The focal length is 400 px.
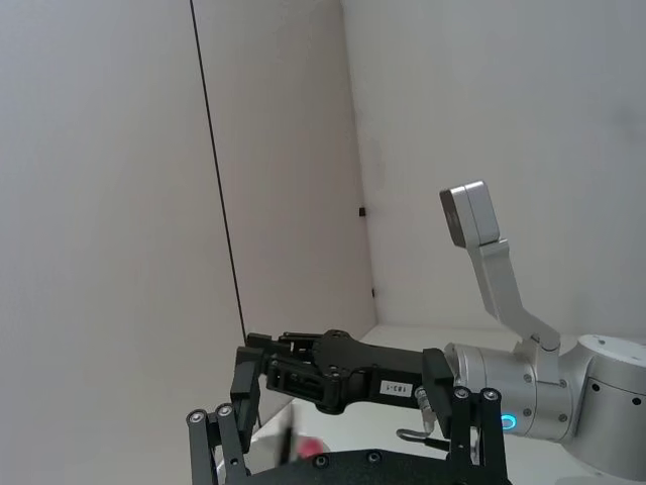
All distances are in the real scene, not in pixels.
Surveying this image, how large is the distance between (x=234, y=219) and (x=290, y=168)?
0.148 metres

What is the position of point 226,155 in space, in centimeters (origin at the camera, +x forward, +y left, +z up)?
(50.2, 12.4, 10.4)

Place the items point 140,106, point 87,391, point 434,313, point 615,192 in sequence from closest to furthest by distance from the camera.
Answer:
point 87,391 → point 140,106 → point 615,192 → point 434,313

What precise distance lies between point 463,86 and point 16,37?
0.625 m

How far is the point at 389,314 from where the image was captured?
850mm

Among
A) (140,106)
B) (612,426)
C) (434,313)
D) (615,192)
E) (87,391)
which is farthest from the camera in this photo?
(434,313)

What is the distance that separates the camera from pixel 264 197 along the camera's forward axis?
0.565 m

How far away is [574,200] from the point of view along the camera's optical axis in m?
0.644

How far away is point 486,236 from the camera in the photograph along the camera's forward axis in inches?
10.33

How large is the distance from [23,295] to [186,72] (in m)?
0.285

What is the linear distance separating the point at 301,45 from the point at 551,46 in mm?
395

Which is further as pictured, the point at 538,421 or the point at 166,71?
the point at 166,71

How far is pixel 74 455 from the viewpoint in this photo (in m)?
0.328

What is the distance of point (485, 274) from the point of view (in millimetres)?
266

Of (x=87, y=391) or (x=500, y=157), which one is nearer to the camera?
(x=87, y=391)

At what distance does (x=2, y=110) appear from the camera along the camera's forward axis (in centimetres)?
29.8

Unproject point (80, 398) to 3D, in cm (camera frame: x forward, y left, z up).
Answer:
(33.5, 20.8, -13.7)

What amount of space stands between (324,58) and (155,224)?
47.0cm

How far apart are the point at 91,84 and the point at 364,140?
534 millimetres

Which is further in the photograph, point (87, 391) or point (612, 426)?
point (87, 391)

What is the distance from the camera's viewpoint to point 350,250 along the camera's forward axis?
781 millimetres

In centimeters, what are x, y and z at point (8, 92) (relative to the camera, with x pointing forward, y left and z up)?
(30.2, 24.3, 11.1)

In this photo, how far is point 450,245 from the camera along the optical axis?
0.757 meters
